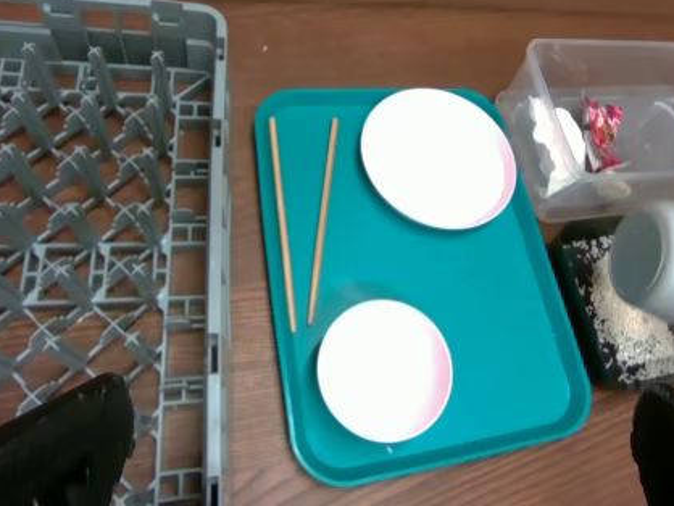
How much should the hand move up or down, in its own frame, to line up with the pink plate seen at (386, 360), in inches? 10.0 in down
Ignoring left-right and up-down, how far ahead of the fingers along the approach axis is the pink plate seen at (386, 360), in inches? 11.8 in
